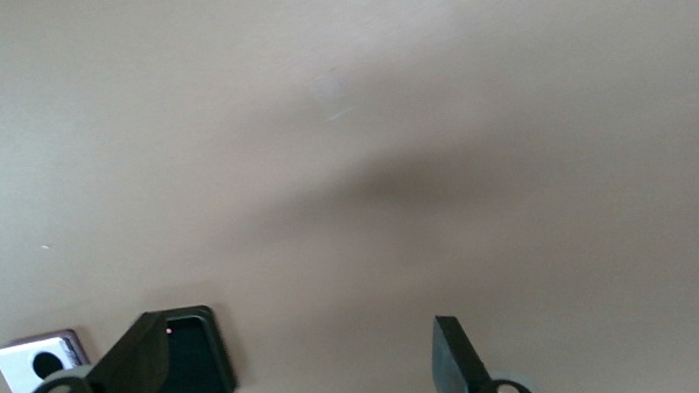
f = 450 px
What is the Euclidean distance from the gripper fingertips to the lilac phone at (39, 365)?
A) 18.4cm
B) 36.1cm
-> B)
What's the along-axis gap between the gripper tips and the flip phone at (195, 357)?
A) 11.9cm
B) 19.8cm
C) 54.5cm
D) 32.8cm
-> B)
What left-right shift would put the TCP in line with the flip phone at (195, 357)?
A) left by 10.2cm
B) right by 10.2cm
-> A)
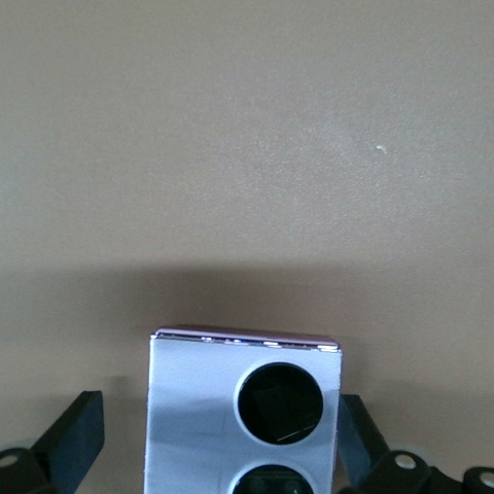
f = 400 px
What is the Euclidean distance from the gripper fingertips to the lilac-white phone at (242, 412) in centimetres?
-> 1.6cm.
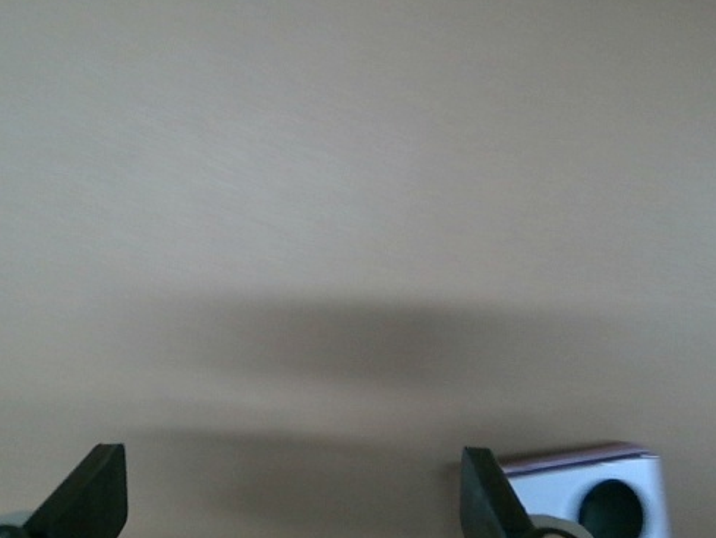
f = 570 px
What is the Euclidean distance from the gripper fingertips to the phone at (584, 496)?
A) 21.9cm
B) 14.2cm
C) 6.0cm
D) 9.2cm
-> B)
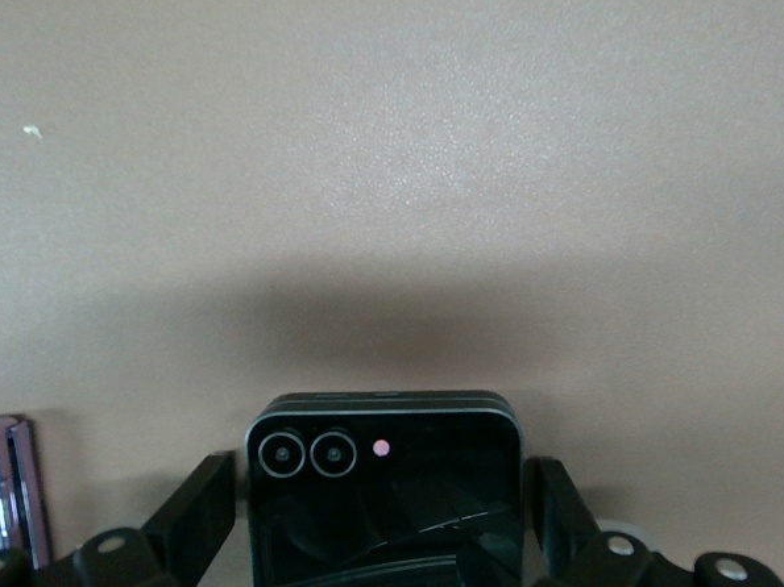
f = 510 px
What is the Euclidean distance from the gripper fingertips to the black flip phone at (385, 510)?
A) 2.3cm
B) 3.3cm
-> B)
